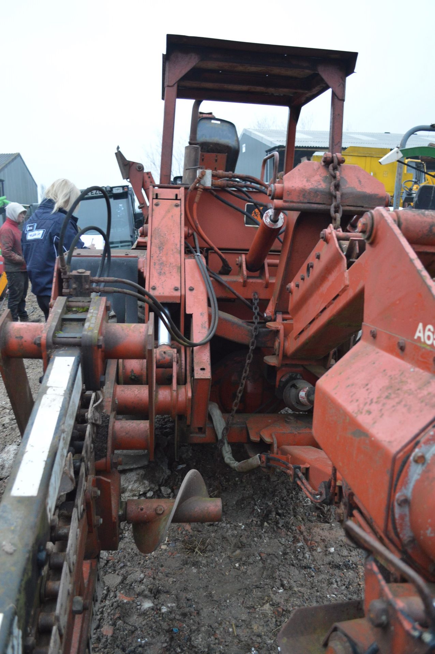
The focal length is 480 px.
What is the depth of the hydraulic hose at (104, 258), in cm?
235.6
